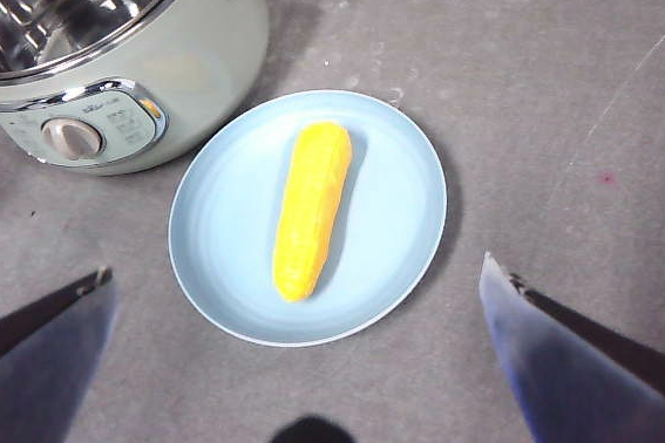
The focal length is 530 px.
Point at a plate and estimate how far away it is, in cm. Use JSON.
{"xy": [228, 199], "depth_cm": 40.7}
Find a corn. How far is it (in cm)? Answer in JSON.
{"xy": [321, 157], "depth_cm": 36.4}
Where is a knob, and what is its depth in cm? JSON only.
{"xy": [72, 137], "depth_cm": 37.3}
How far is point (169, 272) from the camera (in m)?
0.395
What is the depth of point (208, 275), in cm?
37.2
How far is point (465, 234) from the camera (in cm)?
34.9
